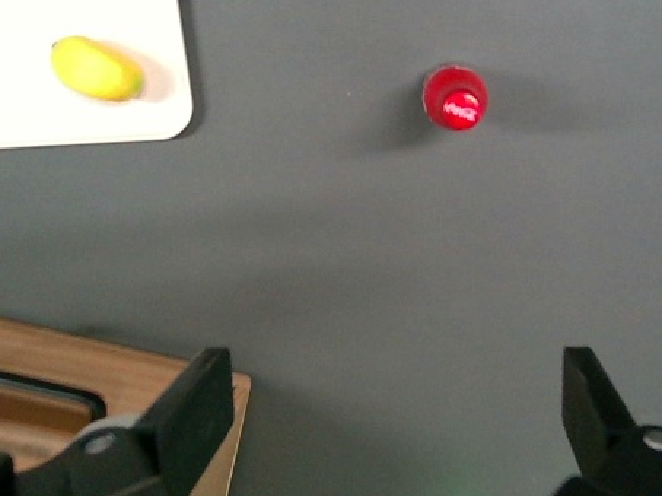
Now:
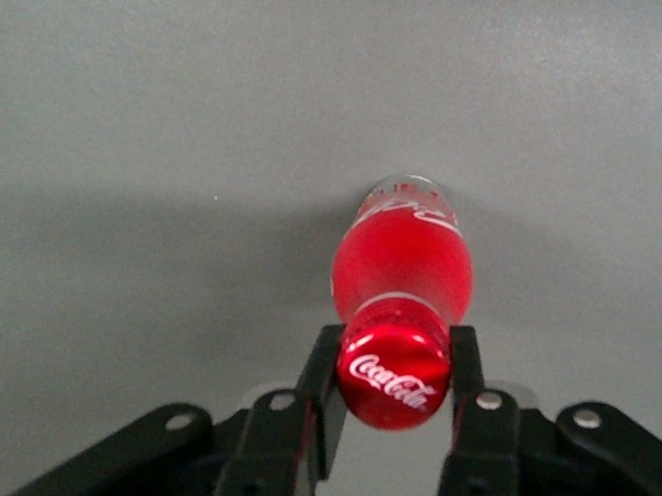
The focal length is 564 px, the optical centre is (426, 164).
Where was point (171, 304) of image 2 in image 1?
[336, 157]
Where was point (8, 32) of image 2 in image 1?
[218, 26]
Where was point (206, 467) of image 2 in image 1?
on the gripper
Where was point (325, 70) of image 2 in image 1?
[393, 9]
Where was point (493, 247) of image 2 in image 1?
[506, 89]
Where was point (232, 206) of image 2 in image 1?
[358, 96]
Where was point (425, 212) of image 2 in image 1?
[465, 63]
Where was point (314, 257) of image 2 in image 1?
[408, 115]
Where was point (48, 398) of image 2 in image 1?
[282, 222]
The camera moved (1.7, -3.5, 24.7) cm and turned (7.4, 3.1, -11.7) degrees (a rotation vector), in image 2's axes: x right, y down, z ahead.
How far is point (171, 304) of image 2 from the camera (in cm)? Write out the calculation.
In image 1: (336, 157)
Lens distortion: small
With the camera's turn undone = (336, 157) rotated by (-7.4, -3.1, 11.7) degrees = (300, 208)
Disparity in x = 300 - 171 = 129 px
Pixels from centre = 300 - 426 = -126 px
Depth = (focal length * move right - pixels from centre * move ahead) / disparity = (564 * 1.7 - (-126) * 24.7) / 129 = (958.8 - (-3112.2)) / 129 = 4071 / 129 = 31.6 cm
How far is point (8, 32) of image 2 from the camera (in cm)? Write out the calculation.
In image 1: (218, 26)
Lens distortion: too large to triangulate
Estimated depth ~ 29.5 cm
